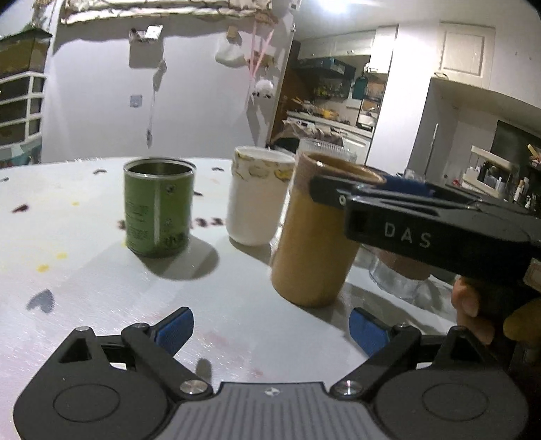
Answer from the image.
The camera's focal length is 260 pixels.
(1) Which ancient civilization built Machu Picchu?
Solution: The Inca
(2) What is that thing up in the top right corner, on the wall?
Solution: It's a pale cabinet with a panelled door.
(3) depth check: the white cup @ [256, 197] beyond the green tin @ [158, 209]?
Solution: Yes.
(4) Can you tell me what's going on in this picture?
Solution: A black gripper is reaching toward a tan cylindrical container on a white spotted tabletop, with other cup-like containers nearby and a room with shelves and cabinets behind.
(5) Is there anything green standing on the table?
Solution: Yes, there is.
